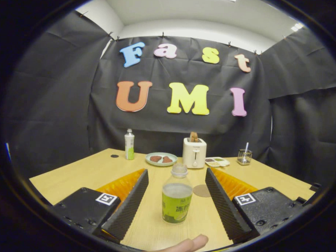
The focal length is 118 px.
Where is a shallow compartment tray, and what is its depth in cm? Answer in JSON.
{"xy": [217, 161], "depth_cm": 70.2}
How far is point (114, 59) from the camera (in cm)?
88.0
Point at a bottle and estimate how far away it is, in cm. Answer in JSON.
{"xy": [177, 193], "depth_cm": 16.5}
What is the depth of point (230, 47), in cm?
102.6
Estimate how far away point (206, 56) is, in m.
0.994
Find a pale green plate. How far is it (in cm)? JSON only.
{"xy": [161, 158], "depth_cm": 72.5}
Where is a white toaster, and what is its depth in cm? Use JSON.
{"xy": [194, 153], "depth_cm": 61.1}
